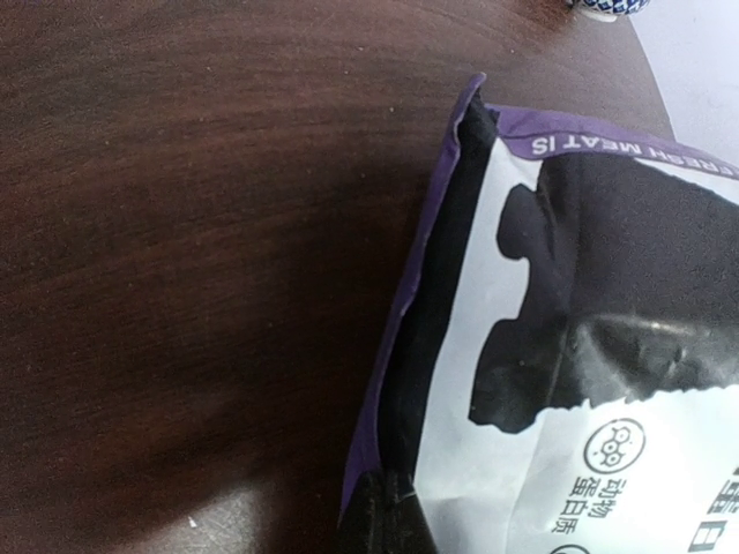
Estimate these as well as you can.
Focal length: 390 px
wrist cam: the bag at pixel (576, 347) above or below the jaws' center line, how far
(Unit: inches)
1.6 in up

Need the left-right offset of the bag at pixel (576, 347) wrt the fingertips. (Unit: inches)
1.7 in right

